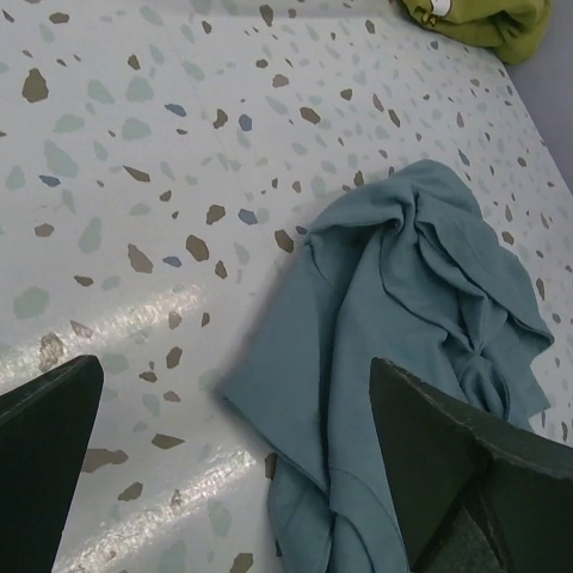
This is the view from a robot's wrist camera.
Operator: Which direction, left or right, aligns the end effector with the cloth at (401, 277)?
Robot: Hmm, right.
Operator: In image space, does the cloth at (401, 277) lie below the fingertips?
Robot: Nope.
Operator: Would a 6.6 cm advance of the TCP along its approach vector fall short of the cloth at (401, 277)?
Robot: Yep
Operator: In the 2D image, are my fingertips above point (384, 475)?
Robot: Yep.
